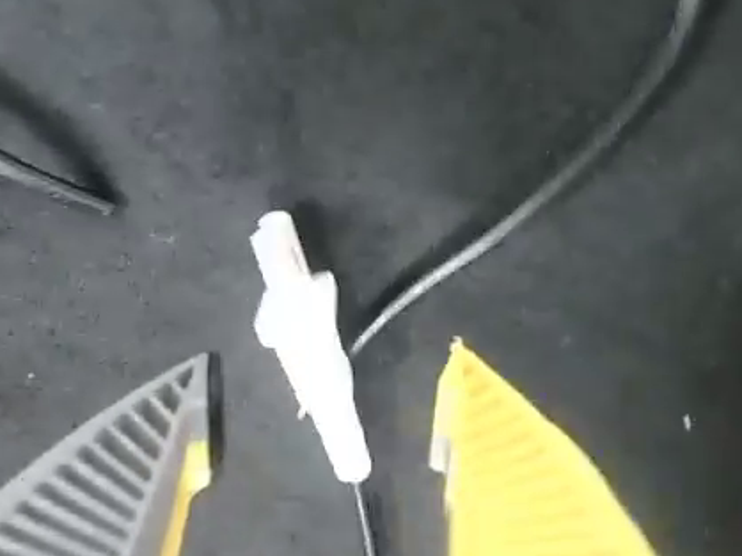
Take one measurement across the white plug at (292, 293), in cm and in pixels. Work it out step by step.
True size ~ 4.7 cm
Endpoints: (277, 213), (322, 441)
Apparent size = sqrt((322 - 277)**2 + (441 - 213)**2) = 232 px
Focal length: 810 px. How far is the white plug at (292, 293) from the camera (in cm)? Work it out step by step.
Depth = focal length * true size / apparent size = 810 * 4.7 / 232 = 16.4 cm
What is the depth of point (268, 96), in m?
0.158
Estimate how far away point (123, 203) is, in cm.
17.0
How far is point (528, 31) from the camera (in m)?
0.147
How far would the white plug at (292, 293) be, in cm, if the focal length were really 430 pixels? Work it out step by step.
Depth = focal length * true size / apparent size = 430 * 4.7 / 232 = 8.7 cm
